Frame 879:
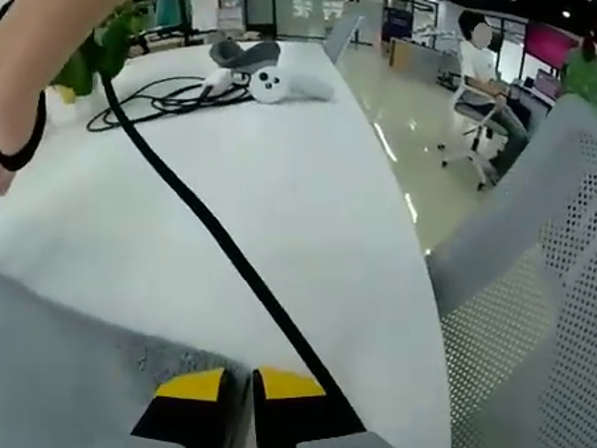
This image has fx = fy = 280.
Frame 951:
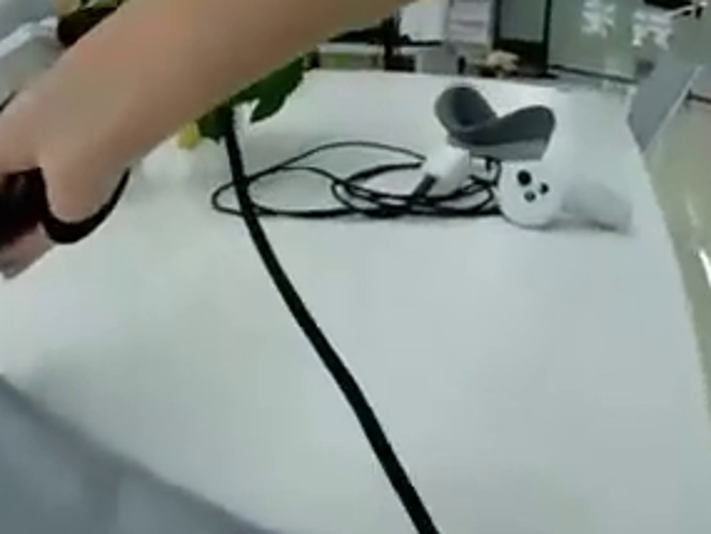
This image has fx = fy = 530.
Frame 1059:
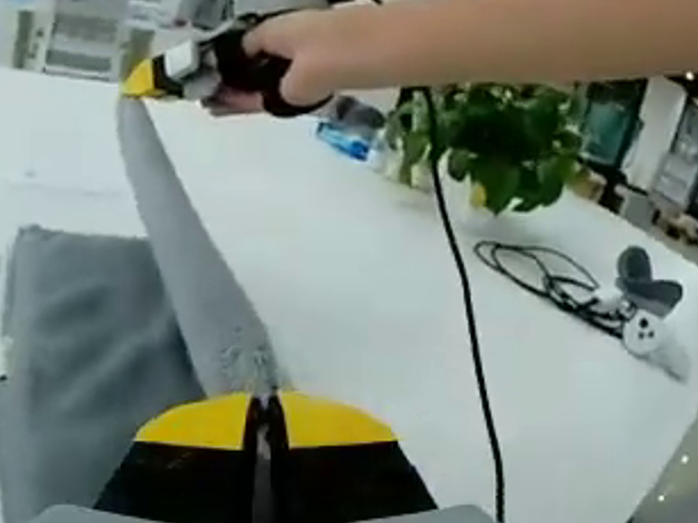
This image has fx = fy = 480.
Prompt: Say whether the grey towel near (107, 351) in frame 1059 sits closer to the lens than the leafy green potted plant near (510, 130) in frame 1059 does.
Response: Yes

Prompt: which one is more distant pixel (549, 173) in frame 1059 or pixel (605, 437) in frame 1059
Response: Pixel (549, 173) in frame 1059

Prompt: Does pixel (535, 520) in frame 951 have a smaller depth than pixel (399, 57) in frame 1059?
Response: Yes

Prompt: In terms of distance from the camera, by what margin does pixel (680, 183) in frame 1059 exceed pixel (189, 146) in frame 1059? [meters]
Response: 4.436 meters

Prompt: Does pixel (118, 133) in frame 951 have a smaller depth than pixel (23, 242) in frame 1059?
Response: Yes

